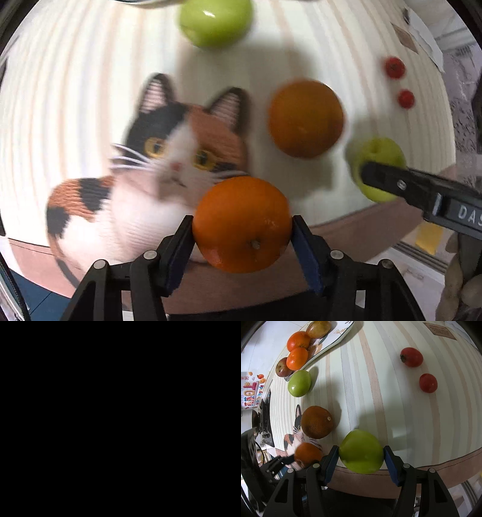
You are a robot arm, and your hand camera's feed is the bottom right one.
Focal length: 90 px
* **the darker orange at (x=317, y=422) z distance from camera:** 4.9 inches
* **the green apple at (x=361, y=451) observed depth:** 3.5 inches
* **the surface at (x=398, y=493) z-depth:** 5.0 inches
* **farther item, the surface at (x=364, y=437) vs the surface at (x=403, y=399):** The surface at (x=403, y=399)
